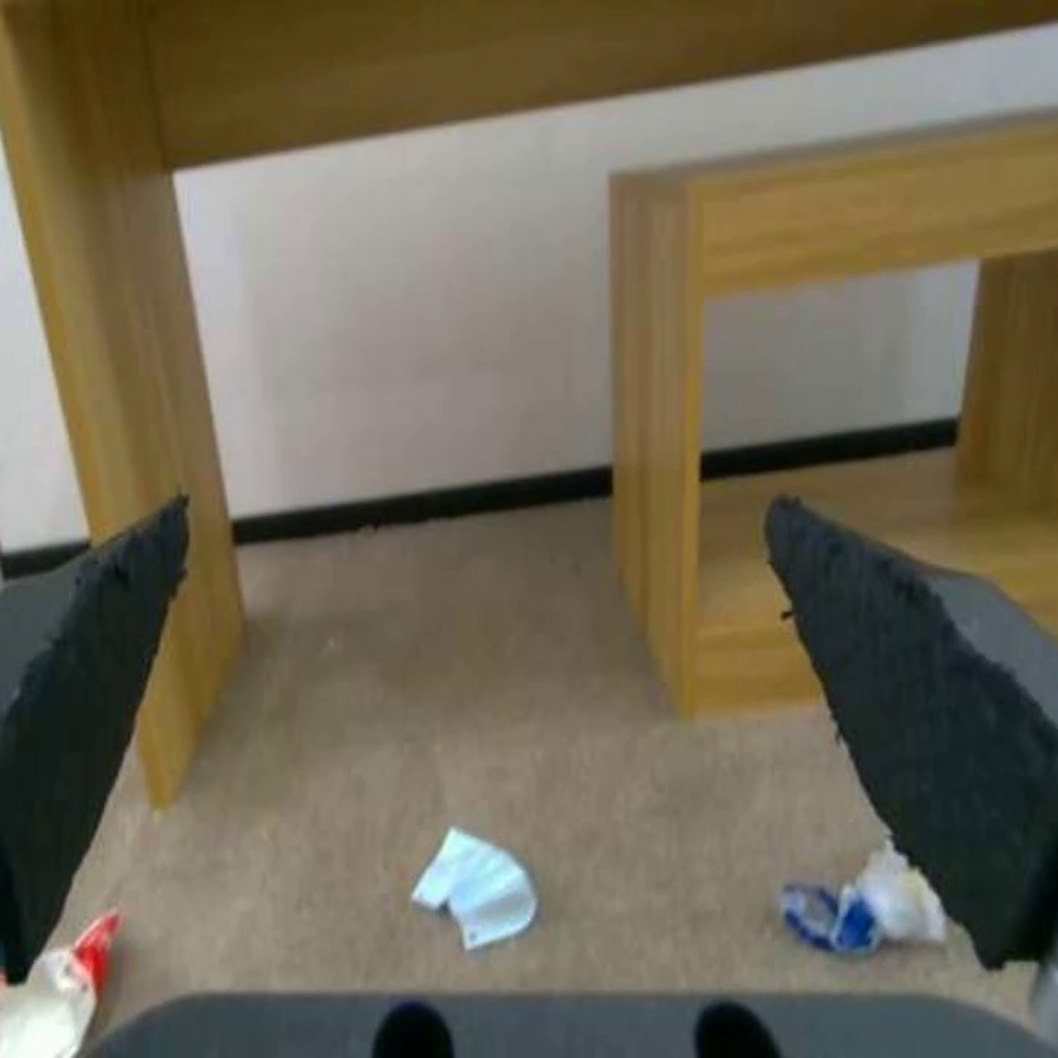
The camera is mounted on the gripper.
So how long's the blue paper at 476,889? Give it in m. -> 0.111m
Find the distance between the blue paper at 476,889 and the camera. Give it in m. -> 0.686m
